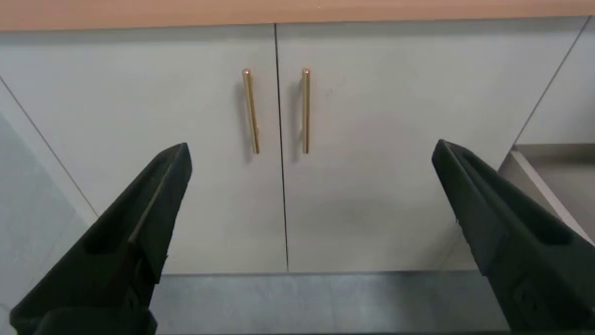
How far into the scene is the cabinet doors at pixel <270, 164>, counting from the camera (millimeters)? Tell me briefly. Depth: 609 millimeters.
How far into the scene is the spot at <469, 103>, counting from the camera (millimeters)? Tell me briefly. Depth: 525 millimeters.
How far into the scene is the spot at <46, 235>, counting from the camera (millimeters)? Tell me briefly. Depth: 604 millimeters.
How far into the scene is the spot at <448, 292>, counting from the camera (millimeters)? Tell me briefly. Depth: 1001 millimeters.
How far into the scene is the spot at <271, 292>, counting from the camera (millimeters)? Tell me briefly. Depth: 988 millimeters.
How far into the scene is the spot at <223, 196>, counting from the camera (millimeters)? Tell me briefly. Depth: 669 millimeters.
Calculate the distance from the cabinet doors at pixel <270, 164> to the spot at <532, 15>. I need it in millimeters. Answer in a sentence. The distance is about 436 millimeters.
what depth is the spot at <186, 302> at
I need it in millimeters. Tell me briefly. Close to 961 millimeters.
